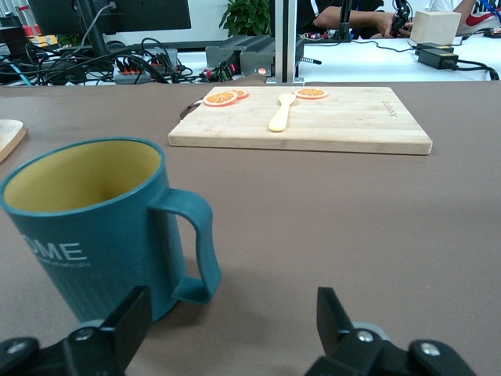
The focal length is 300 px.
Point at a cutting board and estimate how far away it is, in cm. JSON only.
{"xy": [344, 124], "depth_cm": 40.8}
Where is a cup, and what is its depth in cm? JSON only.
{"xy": [95, 224], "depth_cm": 13.6}
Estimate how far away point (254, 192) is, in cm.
31.0
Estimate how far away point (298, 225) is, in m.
0.27
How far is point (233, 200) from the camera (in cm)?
30.0
